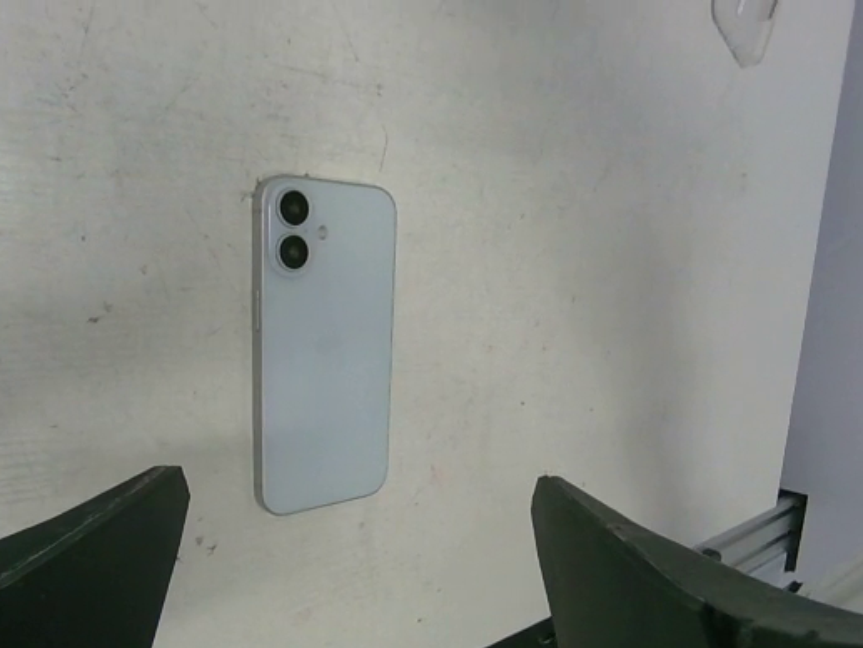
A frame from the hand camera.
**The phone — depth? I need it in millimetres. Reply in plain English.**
I'd say 282 mm.

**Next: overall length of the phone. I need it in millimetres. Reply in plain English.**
Probably 144 mm.

